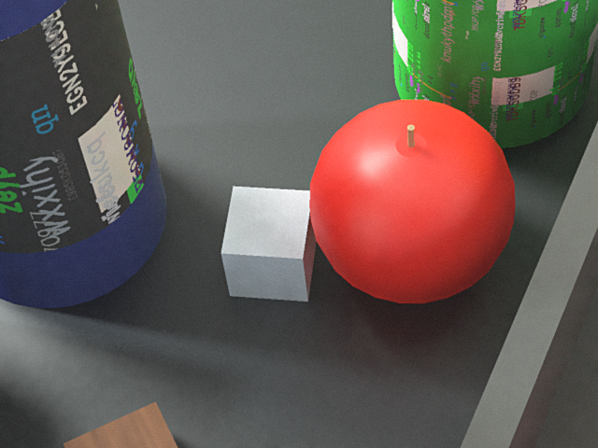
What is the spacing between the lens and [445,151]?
53.5 centimetres

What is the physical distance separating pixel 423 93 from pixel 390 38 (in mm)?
61

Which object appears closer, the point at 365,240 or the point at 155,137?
the point at 365,240

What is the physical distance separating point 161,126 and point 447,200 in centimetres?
16.0

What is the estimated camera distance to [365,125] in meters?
0.548

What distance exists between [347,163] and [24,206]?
116 mm

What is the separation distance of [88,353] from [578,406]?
0.612ft

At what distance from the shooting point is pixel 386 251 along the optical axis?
534 millimetres

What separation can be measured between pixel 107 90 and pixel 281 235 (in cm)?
9.2

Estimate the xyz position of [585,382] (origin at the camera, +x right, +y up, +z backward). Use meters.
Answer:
(0.106, -0.058, -0.555)

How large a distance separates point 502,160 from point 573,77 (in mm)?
64

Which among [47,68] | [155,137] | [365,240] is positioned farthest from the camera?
[155,137]

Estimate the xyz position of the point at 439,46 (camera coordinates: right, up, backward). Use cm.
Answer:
(5.4, 6.8, -57.3)

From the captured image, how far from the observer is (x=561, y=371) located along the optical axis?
54.5 cm

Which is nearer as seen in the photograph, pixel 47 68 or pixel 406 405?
pixel 47 68

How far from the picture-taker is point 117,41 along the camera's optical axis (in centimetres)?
51.6

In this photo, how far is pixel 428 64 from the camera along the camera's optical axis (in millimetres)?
587

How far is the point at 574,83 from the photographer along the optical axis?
0.598 meters

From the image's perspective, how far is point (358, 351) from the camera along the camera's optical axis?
572 millimetres

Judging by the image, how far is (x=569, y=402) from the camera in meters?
0.550

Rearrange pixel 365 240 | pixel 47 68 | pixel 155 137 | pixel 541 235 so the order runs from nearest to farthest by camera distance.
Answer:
pixel 47 68 → pixel 365 240 → pixel 541 235 → pixel 155 137

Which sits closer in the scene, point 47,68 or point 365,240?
point 47,68

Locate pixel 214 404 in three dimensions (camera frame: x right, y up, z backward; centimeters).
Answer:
(-3.2, -6.8, -56.3)
